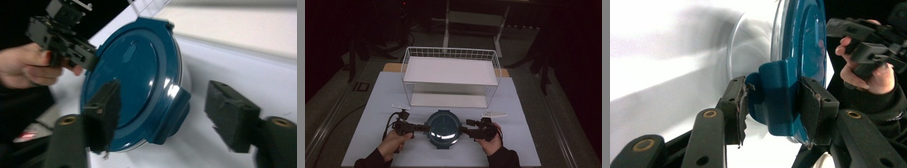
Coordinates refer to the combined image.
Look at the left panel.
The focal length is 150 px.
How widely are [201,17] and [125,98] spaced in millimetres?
207

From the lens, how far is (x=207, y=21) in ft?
0.82

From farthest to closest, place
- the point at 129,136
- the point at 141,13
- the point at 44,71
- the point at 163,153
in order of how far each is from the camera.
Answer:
1. the point at 141,13
2. the point at 44,71
3. the point at 163,153
4. the point at 129,136

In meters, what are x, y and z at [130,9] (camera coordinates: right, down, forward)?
(-0.057, -0.242, 0.493)

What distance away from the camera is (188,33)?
263 mm

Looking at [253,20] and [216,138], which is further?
[253,20]

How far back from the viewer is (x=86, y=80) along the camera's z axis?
0.700ft

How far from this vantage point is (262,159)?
6.3cm

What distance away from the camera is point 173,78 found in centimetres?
12.0

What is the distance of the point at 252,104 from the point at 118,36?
0.17 m

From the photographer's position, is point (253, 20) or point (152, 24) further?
point (253, 20)

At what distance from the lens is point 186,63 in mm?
240

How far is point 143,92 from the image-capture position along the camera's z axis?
0.14 m

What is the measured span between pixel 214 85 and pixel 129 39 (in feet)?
0.39

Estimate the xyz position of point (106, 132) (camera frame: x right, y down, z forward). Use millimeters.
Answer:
(-20, 23, 74)

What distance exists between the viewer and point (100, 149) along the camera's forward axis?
0.07 meters

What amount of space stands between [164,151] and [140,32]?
0.14 m
